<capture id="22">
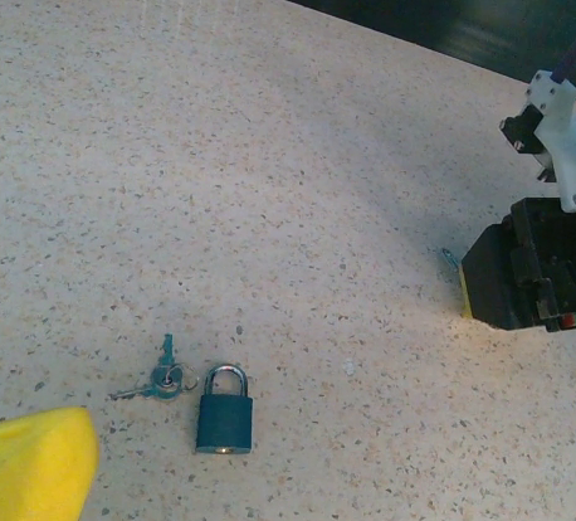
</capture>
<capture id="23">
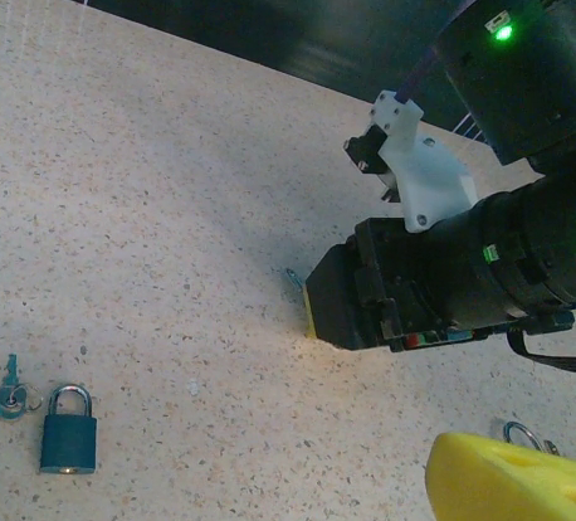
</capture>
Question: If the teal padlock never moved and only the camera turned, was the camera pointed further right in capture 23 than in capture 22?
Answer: Yes

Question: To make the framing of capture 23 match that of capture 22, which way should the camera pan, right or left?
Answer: Left

